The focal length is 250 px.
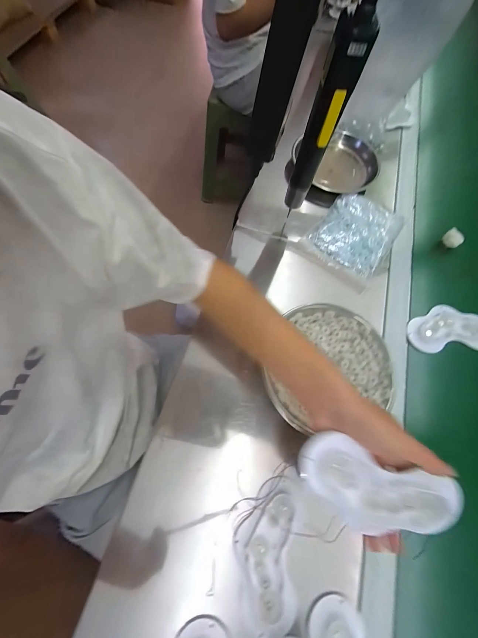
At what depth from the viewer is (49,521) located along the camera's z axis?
559 millimetres

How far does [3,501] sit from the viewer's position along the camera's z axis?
1.143 ft

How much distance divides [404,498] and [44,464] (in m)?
0.455

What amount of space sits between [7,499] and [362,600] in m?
0.476

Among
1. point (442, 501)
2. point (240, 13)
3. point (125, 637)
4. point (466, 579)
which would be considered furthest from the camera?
point (240, 13)

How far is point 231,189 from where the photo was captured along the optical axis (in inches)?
50.11

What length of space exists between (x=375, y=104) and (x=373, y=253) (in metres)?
0.460

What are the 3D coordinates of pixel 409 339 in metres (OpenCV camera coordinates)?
(0.288, 0.035, 0.427)

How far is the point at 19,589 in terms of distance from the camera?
0.450 metres

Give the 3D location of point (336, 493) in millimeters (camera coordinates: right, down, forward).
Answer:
(92, 163, 238)

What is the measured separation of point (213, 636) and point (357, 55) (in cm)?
60.5

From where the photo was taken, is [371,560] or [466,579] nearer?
[371,560]

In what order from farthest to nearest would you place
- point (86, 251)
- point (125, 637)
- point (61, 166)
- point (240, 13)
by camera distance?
point (240, 13) > point (125, 637) > point (86, 251) > point (61, 166)

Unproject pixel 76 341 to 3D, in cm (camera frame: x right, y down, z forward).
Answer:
(-17.8, 2.5, 27.8)

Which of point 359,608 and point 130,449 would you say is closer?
point 359,608

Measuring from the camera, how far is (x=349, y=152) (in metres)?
0.567

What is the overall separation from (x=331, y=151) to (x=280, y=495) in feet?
2.238

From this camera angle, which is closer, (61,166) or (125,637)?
(61,166)

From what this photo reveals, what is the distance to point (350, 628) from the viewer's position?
0.919ft

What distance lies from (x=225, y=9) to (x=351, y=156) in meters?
0.582

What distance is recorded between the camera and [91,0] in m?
1.753

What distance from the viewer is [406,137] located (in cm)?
62.6

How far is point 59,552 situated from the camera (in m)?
0.511
